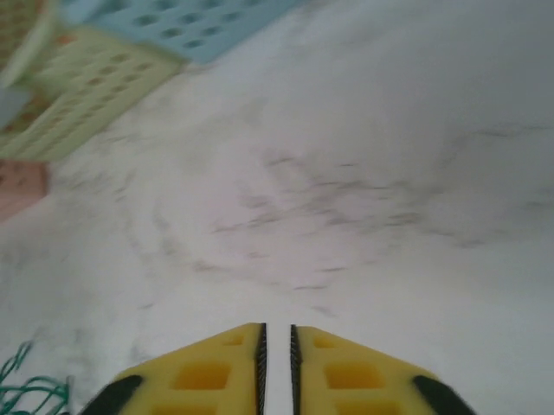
1. Between the spot at pixel 83,136 and the spot at pixel 37,249, which is further from where the shot was taken? Reply in plain English.
I'd go with the spot at pixel 37,249.
2. Of the two, the spot at pixel 127,276 and the spot at pixel 366,380, which one is farther back? Reply in plain English.
I think the spot at pixel 127,276.
3. Of the spot at pixel 260,64 and the spot at pixel 168,121, which sits deeper in the scene? Reply in plain English.
It would be the spot at pixel 168,121.
4. What is the distance between the camera and the spot at pixel 254,242? (in centimeters) Reply in plain English.
It's roughly 19.2 centimeters from the lens.
5. Let me check the distance from the spot at pixel 260,64 to the spot at pixel 127,276. (in centimeters) Reply in plain English.
It's about 18.1 centimeters.
